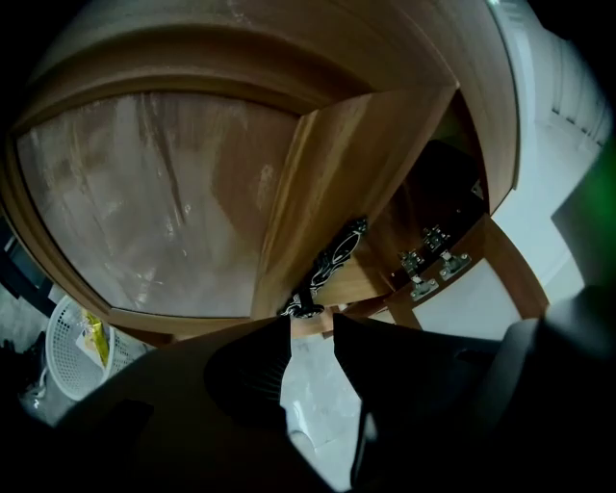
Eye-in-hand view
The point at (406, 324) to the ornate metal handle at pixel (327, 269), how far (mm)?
roughly 314 millimetres
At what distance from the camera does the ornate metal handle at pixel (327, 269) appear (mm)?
roughly 91 millimetres
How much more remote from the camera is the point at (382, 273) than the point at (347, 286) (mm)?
roughly 70 millimetres
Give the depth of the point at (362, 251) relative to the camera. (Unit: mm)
roughly 368 millimetres
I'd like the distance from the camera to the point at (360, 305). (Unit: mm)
roughly 419 millimetres
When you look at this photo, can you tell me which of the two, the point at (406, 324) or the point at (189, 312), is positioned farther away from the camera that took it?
the point at (406, 324)
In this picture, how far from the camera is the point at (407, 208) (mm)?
roughly 302 millimetres
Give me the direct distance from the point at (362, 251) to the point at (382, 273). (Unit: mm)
roughly 76 millimetres
